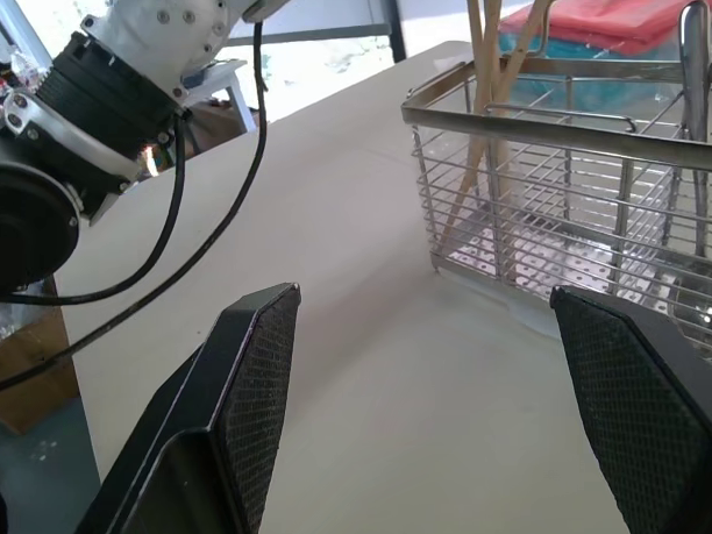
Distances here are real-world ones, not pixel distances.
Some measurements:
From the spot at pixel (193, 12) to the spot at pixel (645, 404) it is 243 millimeters.
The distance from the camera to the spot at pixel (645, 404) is 67 millimeters.
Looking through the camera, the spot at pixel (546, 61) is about 284 millimeters away.
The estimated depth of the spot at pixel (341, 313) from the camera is 368 millimeters.
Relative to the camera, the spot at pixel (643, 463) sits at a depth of 67 millimeters.
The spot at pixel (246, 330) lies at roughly 73 millimeters from the camera.
